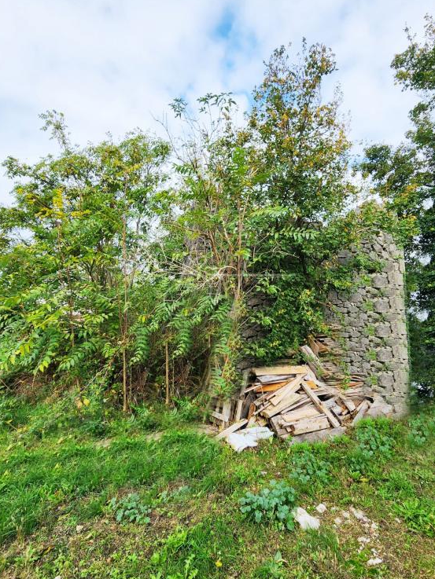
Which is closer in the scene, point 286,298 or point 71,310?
point 71,310

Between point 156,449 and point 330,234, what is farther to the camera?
point 330,234

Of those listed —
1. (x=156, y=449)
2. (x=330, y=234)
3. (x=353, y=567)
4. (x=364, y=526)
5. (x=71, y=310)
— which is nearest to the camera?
(x=353, y=567)

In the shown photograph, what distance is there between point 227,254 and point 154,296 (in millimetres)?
1646

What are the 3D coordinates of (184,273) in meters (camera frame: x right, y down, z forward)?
(-0.62, -0.32, 5.11)

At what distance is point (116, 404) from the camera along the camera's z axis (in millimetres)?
5045

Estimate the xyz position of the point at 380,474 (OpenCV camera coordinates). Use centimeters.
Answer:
(213, 241, 338)

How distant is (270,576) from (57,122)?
9774mm

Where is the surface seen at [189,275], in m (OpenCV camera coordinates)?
(-0.55, -0.30, 5.26)

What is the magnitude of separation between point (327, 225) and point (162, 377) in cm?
472

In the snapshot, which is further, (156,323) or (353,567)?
(156,323)

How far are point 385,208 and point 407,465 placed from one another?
4.82 metres

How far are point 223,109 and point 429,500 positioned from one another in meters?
6.79

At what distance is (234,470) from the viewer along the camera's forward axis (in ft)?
10.9

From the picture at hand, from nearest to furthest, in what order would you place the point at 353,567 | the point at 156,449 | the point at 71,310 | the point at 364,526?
the point at 353,567 < the point at 364,526 < the point at 156,449 < the point at 71,310

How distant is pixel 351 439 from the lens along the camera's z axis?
13.8ft

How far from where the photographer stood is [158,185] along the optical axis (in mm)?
6624

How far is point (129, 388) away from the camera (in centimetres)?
508

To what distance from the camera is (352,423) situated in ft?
15.6

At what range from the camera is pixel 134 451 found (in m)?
3.75

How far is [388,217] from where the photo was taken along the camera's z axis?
17.4ft

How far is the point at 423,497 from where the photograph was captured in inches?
116

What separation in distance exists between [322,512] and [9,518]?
3080 millimetres
